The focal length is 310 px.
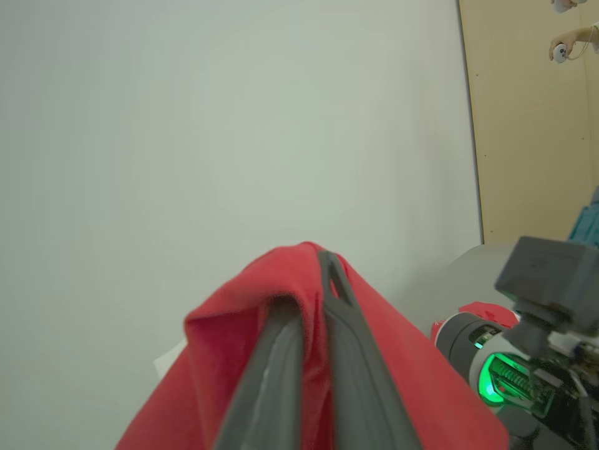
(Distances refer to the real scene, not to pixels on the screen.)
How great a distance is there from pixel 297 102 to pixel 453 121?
84.1 centimetres

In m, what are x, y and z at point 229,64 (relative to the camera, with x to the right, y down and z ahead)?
(-0.173, -0.401, 0.783)

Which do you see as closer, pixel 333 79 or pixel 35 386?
pixel 35 386

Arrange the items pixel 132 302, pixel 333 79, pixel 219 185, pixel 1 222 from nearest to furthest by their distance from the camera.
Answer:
pixel 1 222, pixel 132 302, pixel 219 185, pixel 333 79

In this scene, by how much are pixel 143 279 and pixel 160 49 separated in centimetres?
50.4

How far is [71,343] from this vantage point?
1.858ft

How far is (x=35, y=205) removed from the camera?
0.56 m

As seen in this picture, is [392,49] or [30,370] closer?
[30,370]

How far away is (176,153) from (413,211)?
0.84m

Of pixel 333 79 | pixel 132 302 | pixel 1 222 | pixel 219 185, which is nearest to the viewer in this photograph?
pixel 1 222

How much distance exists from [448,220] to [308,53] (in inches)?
33.90

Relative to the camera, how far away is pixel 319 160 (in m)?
0.91

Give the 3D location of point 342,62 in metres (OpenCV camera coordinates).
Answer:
(0.138, -0.522, 0.982)

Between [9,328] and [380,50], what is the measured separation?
3.966 feet

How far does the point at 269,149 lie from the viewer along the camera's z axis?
0.83 m

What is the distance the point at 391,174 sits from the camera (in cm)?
108.4

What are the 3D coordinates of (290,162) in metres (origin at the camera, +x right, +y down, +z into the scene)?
(-0.024, -0.175, 0.860)

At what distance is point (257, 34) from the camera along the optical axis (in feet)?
2.72

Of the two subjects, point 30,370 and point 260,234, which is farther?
point 260,234

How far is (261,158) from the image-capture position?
812mm

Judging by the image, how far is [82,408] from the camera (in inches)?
22.18

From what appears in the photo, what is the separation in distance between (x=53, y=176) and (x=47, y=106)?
5.10 inches

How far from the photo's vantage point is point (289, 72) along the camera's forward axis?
0.88 meters
